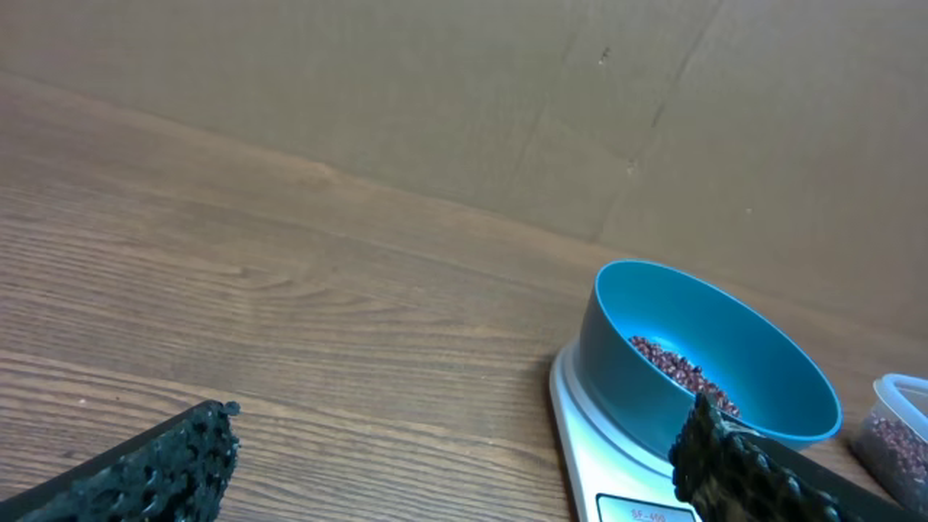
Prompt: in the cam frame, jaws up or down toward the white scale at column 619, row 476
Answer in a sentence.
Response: Head down to aim at the white scale.

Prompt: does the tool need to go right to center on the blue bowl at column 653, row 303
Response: Yep.

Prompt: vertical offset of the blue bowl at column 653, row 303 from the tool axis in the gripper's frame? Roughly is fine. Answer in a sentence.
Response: Shift 0.13 m down.

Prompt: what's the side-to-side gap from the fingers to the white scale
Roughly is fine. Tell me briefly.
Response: 0.10 m right or so.

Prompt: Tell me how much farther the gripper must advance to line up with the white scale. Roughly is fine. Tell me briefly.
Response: 0.13 m or so.

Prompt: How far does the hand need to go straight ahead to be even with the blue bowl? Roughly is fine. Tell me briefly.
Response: 0.27 m in the pointing direction.

